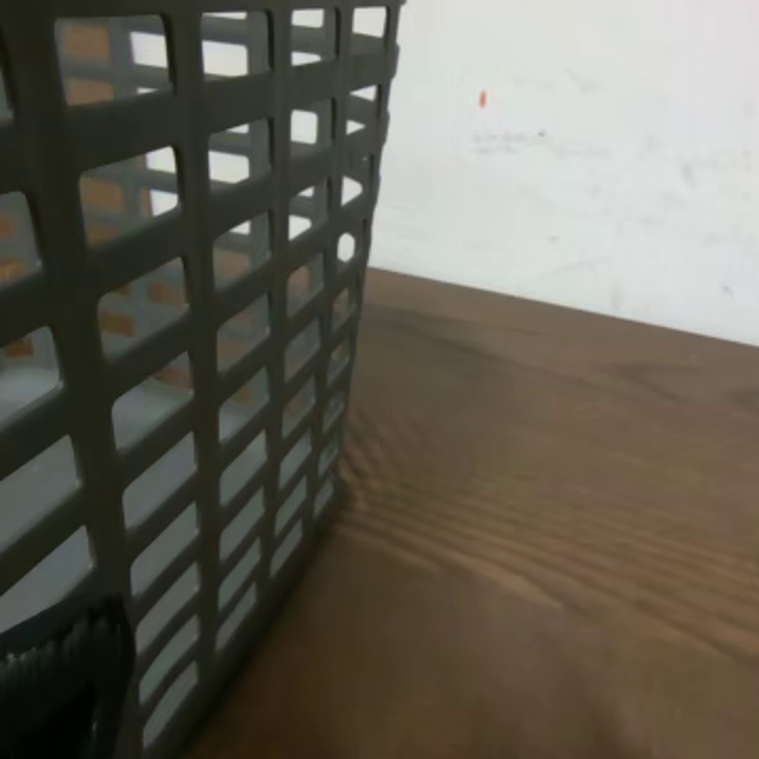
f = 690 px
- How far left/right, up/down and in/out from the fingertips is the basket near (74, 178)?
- 0.060 m left / 0.053 m up / 0.042 m forward.
